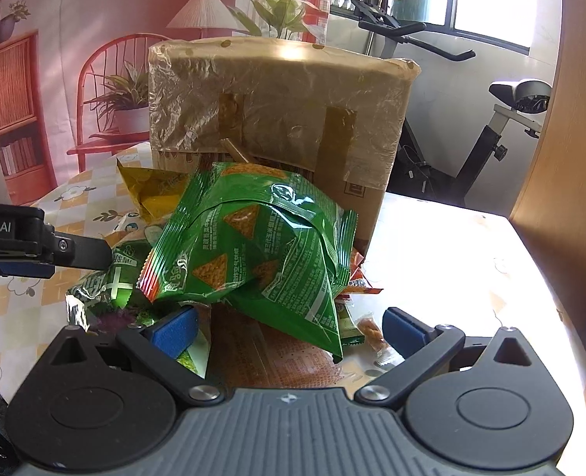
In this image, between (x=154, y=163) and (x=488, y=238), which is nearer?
(x=154, y=163)

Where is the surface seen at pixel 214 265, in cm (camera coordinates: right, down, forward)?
(-3.4, 1.2, 12.5)

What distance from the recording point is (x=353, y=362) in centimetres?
22.8

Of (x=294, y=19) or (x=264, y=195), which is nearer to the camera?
(x=264, y=195)

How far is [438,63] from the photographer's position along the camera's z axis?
42.01 inches

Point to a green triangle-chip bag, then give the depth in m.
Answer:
(253, 254), 0.129 m

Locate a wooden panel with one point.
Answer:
(556,176)

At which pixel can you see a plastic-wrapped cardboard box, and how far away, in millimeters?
(276, 110), 263 millimeters

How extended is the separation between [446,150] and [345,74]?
120.8cm

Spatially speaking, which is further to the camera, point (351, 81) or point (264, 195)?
point (351, 81)

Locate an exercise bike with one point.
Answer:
(486, 137)

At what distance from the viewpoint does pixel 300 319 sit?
0.402 ft

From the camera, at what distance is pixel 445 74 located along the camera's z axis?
1.057m

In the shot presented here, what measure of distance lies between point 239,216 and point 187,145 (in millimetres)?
227

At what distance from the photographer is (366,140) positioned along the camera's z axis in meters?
0.256

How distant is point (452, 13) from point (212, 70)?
152.8 centimetres

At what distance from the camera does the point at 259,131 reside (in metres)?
0.280

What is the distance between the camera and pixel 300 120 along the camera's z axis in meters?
0.263

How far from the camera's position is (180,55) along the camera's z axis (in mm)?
253

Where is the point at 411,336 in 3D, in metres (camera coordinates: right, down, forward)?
(0.046, 0.038, 0.101)

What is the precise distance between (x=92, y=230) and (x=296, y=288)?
14.08 inches
